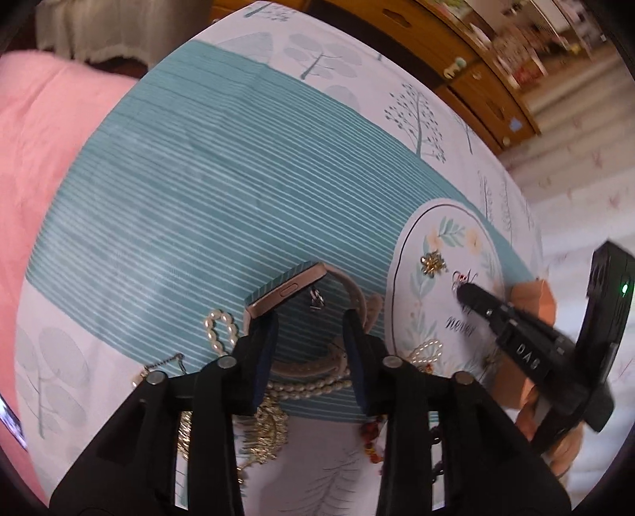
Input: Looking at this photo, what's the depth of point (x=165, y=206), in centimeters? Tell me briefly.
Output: The depth of point (x=165, y=206) is 12 cm.
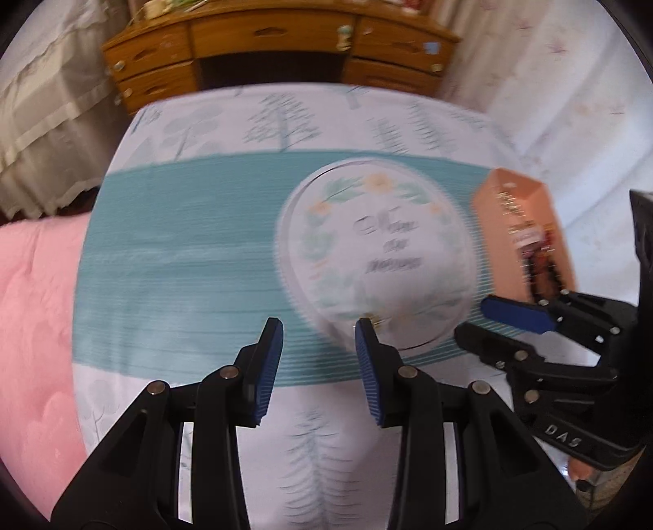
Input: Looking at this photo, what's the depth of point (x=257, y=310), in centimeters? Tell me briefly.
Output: The depth of point (x=257, y=310) is 19 cm.
